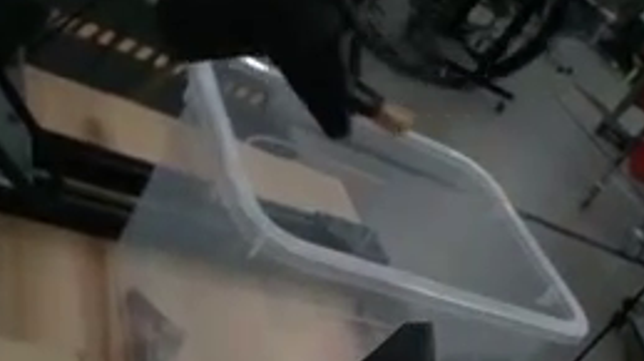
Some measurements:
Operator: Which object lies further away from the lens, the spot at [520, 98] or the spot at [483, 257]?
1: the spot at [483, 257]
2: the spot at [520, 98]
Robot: 2
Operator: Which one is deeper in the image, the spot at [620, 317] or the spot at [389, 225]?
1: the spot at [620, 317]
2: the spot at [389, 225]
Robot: 1
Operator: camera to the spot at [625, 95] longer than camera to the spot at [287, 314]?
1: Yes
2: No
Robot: 1
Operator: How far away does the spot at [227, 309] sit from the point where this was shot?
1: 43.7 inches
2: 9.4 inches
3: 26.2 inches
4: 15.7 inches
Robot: 4
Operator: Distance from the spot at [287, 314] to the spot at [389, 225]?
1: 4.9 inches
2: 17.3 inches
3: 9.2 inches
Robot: 3
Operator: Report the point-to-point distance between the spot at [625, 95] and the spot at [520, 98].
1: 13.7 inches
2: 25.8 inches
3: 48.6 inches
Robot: 2
